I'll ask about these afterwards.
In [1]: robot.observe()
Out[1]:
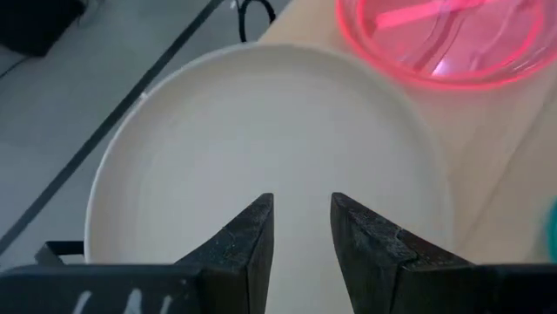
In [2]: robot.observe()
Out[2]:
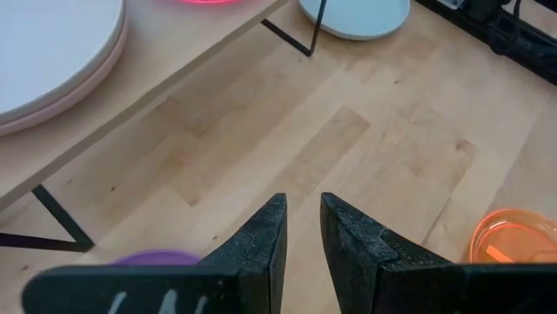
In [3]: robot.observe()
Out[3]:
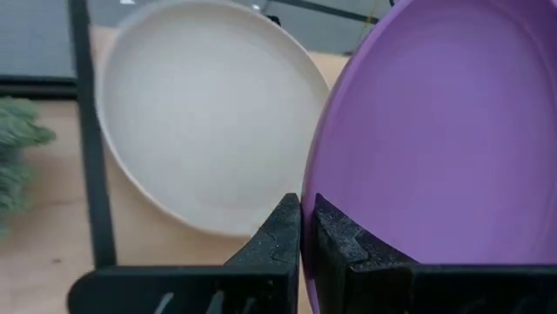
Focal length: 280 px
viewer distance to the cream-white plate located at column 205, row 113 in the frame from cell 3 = 21.5cm.
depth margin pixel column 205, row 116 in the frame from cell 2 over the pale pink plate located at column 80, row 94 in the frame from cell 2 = 19.3cm.
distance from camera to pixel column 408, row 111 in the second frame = 41.6cm.
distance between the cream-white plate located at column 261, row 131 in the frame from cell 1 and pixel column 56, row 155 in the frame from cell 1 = 147.4cm.
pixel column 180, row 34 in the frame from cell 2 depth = 24.8cm.
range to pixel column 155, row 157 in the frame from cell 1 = 19.4cm.
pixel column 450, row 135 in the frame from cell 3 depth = 13.4cm.
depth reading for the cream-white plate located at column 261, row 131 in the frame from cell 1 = 20.0cm.
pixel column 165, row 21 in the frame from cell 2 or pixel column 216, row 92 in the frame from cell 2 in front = Pixel column 165, row 21 in the frame from cell 2.
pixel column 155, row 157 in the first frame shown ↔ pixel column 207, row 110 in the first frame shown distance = 4.8cm.
